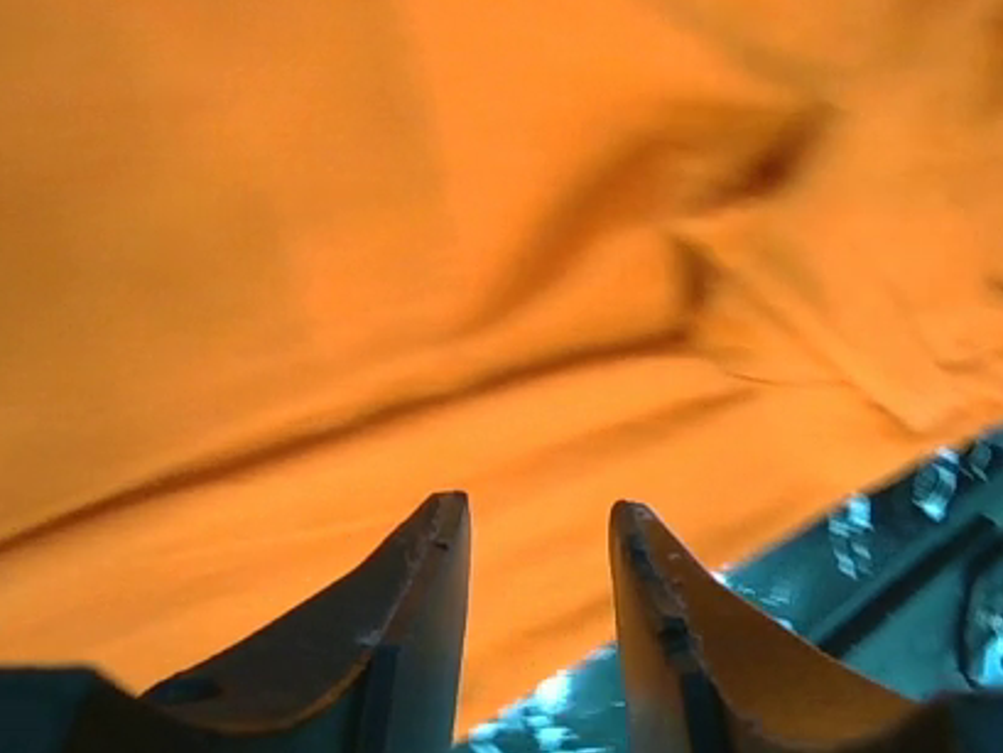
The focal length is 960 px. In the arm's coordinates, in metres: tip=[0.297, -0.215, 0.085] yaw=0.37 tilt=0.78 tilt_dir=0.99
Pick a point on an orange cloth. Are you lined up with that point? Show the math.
Orange cloth: pixel (239, 199)
Going straight down, the gripper lands at: (322, 368)
Error right in the image ≈ -0.013 m
Error up in the image ≈ 0.037 m
Image right, in the arm's axes = (cos(yaw), sin(yaw)) = (cos(0.37), sin(0.37)) = (0.932, 0.362)
Image up, in the arm's axes = (-sin(yaw), cos(yaw)) = (-0.362, 0.932)
Move = error right × image right + error up × image up = -0.013 × (0.932, 0.362) + 0.037 × (-0.362, 0.932) = (-0.026, 0.030) m
Goal = tip + move = (0.297, -0.215) + (-0.026, 0.030) = (0.271, -0.185) m
Distance to move = √((-0.026)² + 0.030²) = 0.040 m
Lined up (within 0.02 m)? 0.040 ≥ 0.02, so no
